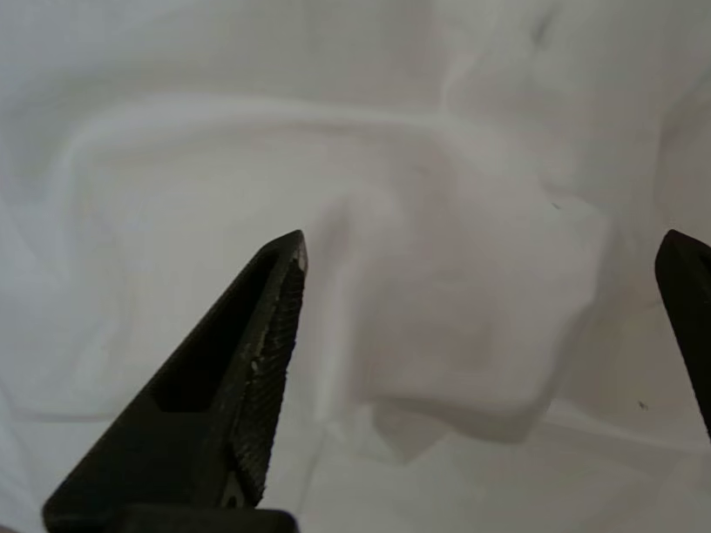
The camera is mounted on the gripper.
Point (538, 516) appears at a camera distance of 16.9cm.
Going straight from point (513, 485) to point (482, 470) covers 1.2cm.
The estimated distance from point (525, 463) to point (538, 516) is 1.6cm.
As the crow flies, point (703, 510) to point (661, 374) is 3.9cm.
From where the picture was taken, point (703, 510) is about 14.6cm away.
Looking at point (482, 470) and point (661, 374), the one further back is point (482, 470).
